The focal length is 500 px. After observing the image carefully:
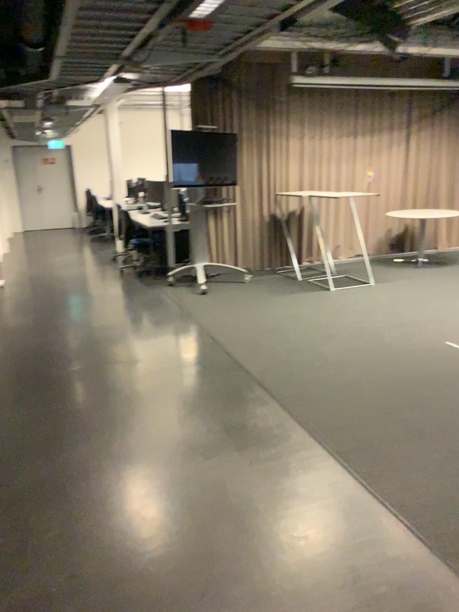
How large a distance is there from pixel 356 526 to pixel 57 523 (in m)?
1.30

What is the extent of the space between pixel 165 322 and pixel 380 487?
297 cm

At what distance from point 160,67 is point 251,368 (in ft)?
7.21

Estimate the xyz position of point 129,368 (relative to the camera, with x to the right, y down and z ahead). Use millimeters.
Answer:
(-770, 534, 3914)

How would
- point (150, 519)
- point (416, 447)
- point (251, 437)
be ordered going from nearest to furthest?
1. point (150, 519)
2. point (416, 447)
3. point (251, 437)

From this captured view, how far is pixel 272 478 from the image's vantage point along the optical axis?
2514mm

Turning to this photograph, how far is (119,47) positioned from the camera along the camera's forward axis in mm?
2613

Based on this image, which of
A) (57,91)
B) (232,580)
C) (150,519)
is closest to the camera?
(232,580)

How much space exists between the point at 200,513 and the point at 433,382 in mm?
1996

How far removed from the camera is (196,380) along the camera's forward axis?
12.1 feet

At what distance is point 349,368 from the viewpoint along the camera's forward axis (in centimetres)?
380

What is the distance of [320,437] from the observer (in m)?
2.86

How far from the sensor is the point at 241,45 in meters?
2.87

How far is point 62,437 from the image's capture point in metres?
2.93

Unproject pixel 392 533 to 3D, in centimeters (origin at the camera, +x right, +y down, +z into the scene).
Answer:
(68, 97, 210)

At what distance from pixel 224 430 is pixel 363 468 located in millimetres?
829

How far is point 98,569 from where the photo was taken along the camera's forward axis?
1.96 meters

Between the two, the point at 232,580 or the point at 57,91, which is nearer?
the point at 232,580

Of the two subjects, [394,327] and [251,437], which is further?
[394,327]

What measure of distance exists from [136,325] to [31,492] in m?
2.54

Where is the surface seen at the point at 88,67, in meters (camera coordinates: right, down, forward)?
(-0.83, -1.38, 3.01)

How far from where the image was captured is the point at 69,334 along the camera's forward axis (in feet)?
15.4

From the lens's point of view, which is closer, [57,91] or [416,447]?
[416,447]
